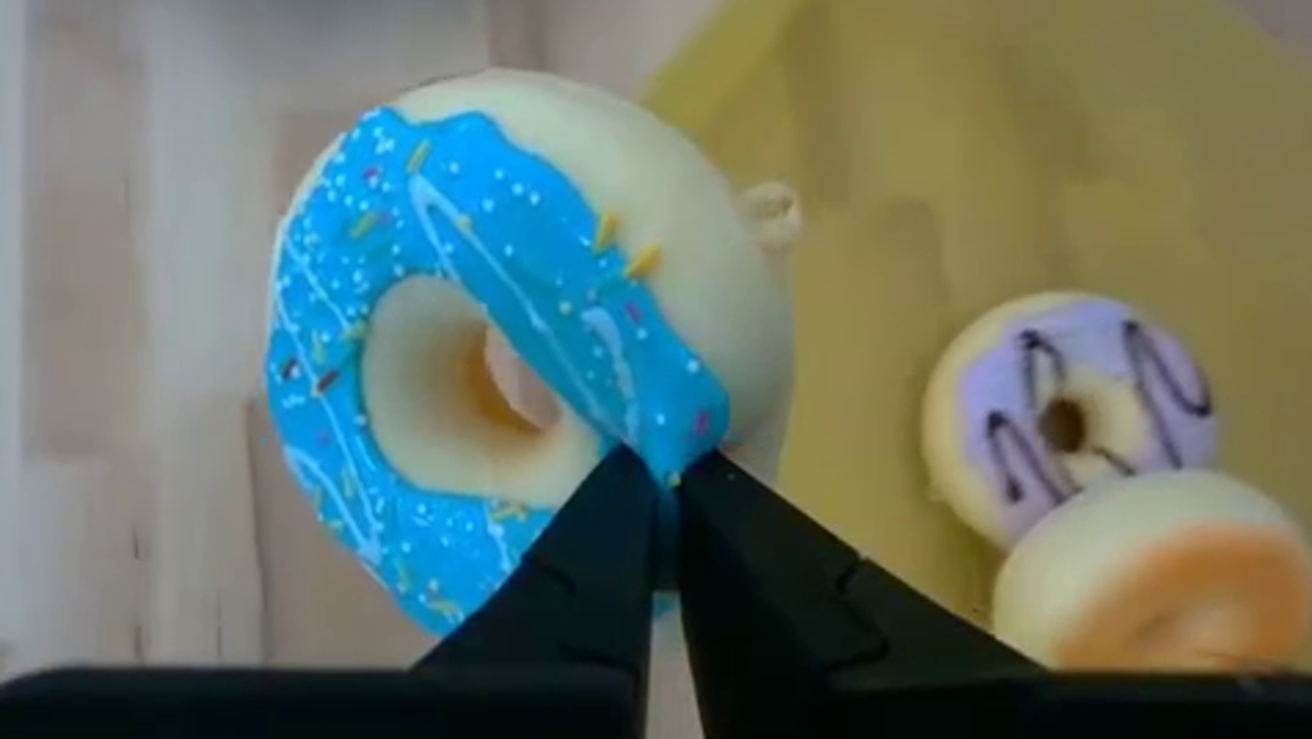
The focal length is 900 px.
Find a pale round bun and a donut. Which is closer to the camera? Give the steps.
Pale round bun: at (1161, 577), depth ≈ 23.0 cm
Donut: at (1068, 398), depth ≈ 26.5 cm
Comparison: 23.0 < 26.5
Closer: pale round bun
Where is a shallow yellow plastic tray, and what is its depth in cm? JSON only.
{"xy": [1037, 125], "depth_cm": 30.1}
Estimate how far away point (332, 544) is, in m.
0.280
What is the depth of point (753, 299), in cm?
10.7
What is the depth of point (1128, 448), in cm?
25.6
